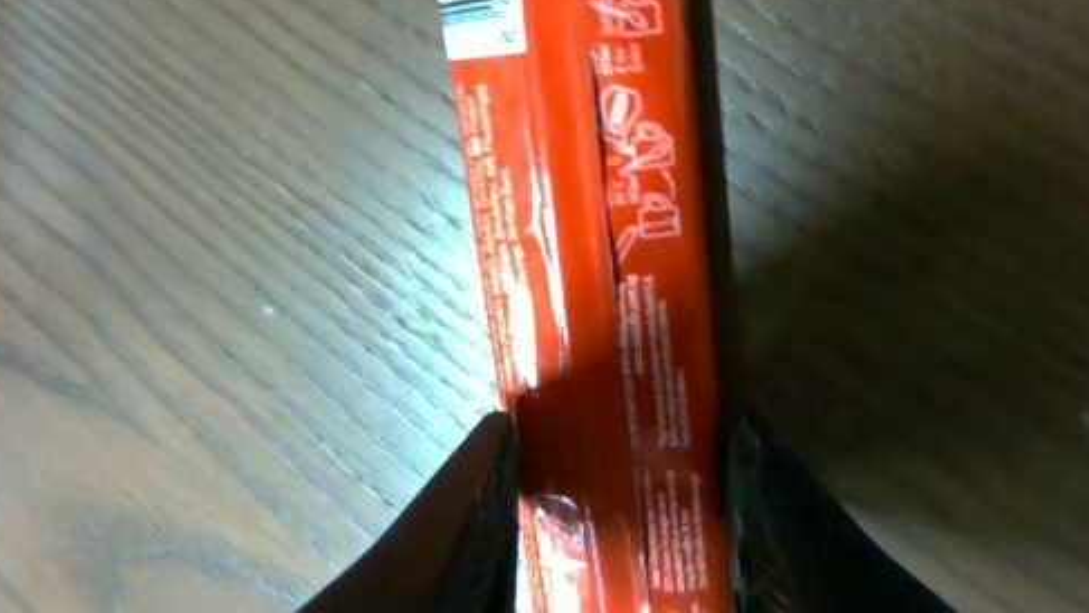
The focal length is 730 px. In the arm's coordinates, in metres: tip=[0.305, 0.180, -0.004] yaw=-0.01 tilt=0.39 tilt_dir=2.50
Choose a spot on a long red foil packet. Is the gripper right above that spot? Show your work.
Long red foil packet: at (593, 211)
Where the gripper would land: (604, 473)
Offset right in the picture ~ 0.002 m
Offset up in the picture ~ 0.037 m
Picture right, in the arm's axes = (cos(yaw), sin(yaw)) = (cos(-0.01), sin(-0.01)) = (1.000, -0.010)
Picture up, in the arm's axes = (-sin(yaw), cos(yaw)) = (0.010, 1.000)
Move = offset right * picture right + offset up * picture up = 0.002 * (1.000, -0.010) + 0.037 * (0.010, 1.000) = (0.002, 0.037) m
Goal = tip + move = (0.305, 0.180) + (0.002, 0.037) = (0.307, 0.217) m
Length of the move = sqrt(0.002**2 + 0.037**2) = 0.037 m
Lined up (within 0.02 m)? 0.037 >= 0.02, so no
